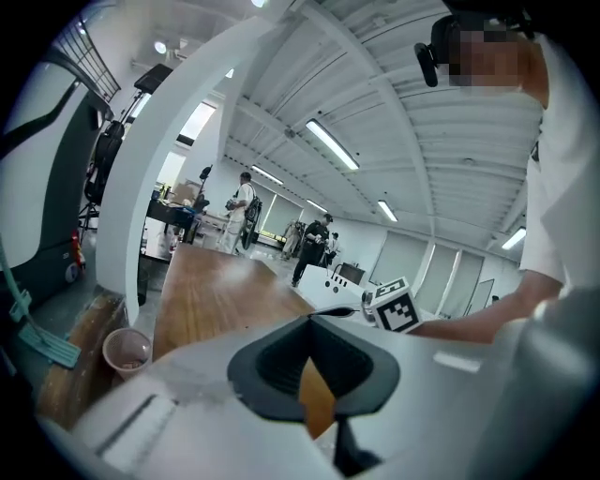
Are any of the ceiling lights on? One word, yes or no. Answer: Yes
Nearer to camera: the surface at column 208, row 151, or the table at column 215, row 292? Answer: table at column 215, row 292
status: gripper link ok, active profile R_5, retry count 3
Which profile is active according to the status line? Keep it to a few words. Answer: Profile R_5
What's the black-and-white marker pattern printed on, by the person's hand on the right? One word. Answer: Cube
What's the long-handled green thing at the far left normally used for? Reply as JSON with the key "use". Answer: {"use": "sweeping floors"}
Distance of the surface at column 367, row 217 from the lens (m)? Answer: 4.54
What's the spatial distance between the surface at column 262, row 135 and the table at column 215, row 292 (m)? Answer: 3.52
